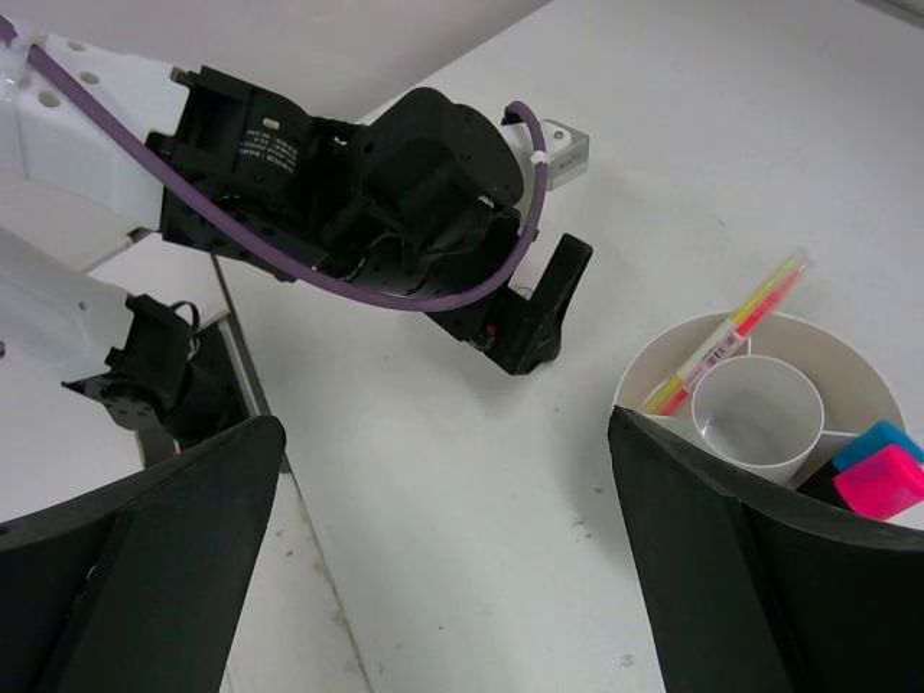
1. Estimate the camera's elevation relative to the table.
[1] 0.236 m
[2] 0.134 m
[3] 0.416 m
[3] 0.416 m
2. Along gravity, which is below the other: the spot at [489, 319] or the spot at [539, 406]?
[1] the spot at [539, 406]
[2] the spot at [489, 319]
[1] the spot at [539, 406]
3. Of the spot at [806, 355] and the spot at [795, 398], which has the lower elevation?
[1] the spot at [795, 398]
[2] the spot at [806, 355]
[2] the spot at [806, 355]
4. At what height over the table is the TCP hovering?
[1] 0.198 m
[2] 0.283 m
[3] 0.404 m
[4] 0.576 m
[2] 0.283 m
